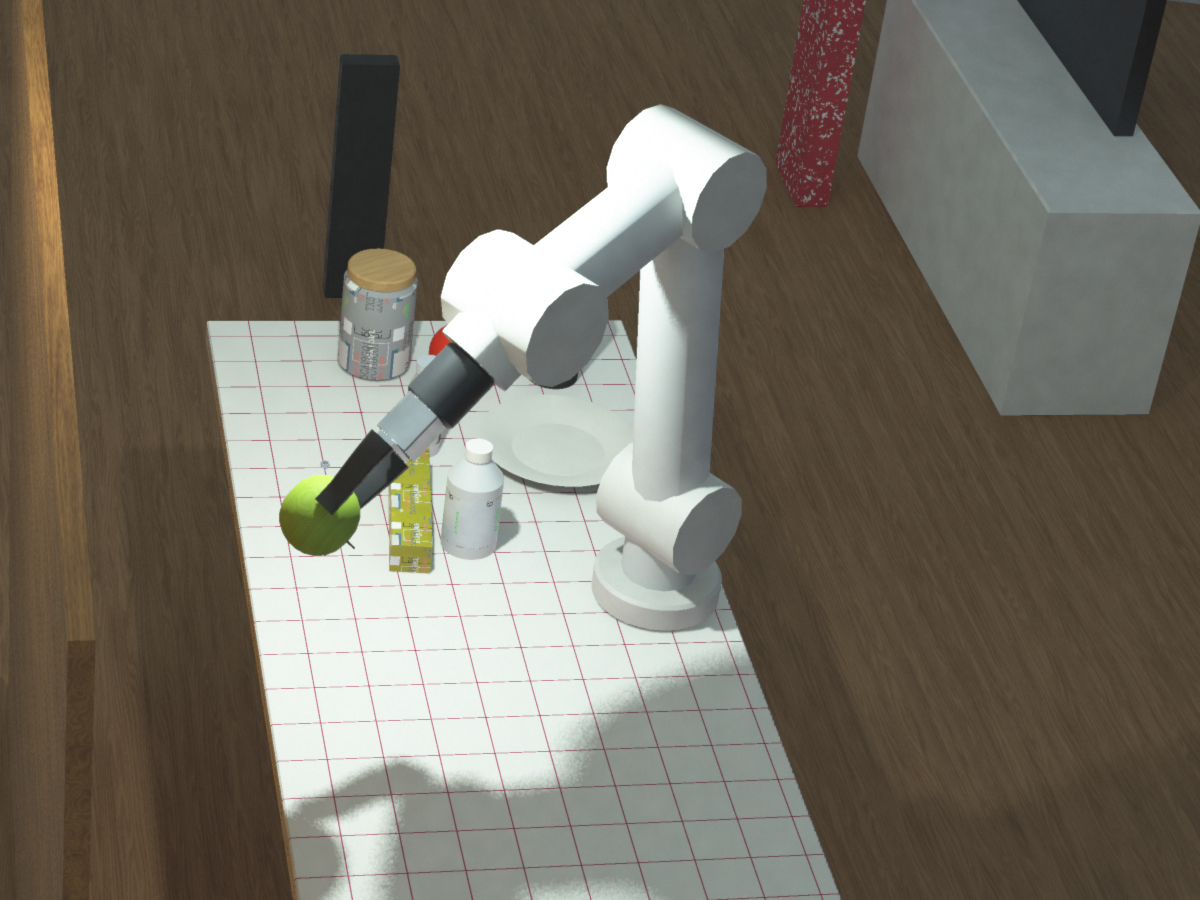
[INFO] sensor-to-plate located at (555,438) distance: 340 centimeters
[INFO] range to the bottle located at (472,503): 314 centimeters
[INFO] the box located at (411,518) / the jar located at (377,315) distance: 34 centimeters
[INFO] the box located at (411,518) distance to camera: 317 centimeters
